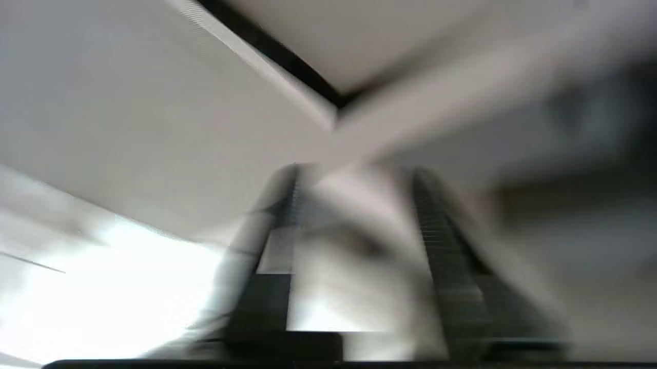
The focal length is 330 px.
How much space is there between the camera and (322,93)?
0.951 ft

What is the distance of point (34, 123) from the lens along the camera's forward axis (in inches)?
16.56

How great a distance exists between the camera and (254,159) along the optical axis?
1.327ft

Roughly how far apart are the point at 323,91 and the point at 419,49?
0.088 meters

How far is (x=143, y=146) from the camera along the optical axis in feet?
1.381

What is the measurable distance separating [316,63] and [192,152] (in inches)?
8.95

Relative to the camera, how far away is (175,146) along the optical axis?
0.406 metres

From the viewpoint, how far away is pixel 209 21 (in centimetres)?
23.9

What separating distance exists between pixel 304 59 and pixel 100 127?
0.961 feet

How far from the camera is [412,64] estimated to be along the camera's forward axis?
251 millimetres

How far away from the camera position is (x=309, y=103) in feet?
0.992

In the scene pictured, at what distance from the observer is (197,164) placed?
441 millimetres

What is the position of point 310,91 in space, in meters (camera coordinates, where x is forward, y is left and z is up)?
(0.290, 0.016, 0.085)

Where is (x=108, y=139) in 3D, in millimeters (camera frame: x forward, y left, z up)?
(419, 281, 63)

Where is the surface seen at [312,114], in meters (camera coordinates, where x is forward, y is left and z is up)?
(0.315, 0.016, 0.071)
